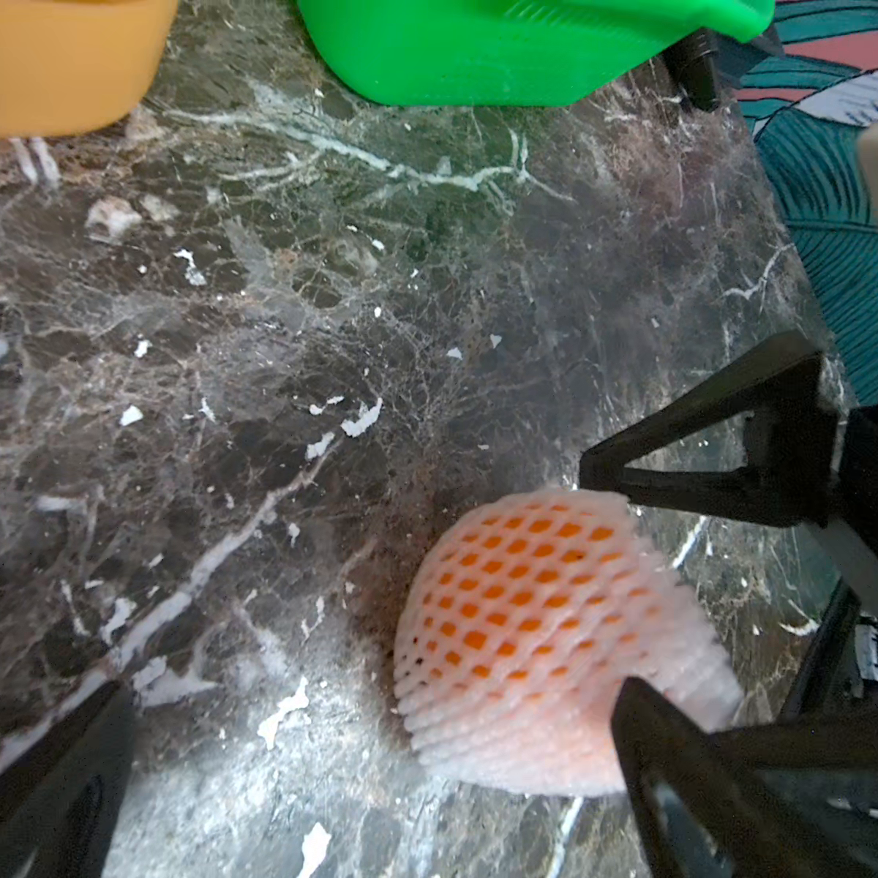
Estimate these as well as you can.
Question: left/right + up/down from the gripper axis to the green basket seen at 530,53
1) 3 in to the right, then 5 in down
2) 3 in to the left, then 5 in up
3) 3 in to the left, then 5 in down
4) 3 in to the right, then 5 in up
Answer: 4) 3 in to the right, then 5 in up

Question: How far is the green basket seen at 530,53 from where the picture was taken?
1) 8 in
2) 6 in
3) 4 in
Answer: 1) 8 in

